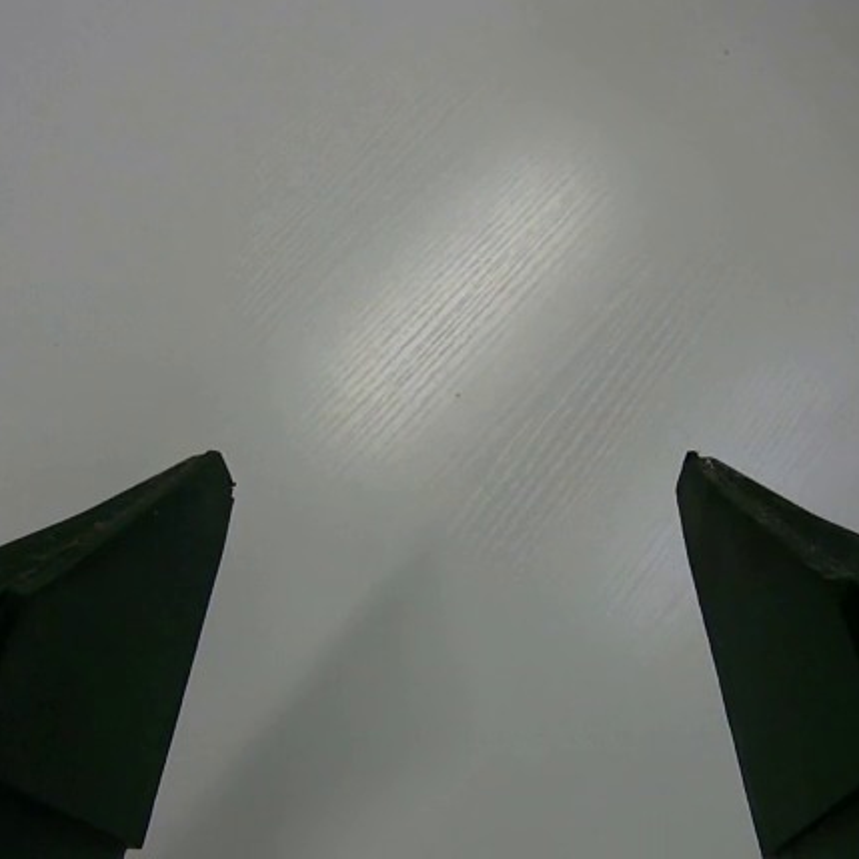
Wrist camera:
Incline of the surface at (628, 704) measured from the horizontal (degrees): 0
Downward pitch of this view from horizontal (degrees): 80
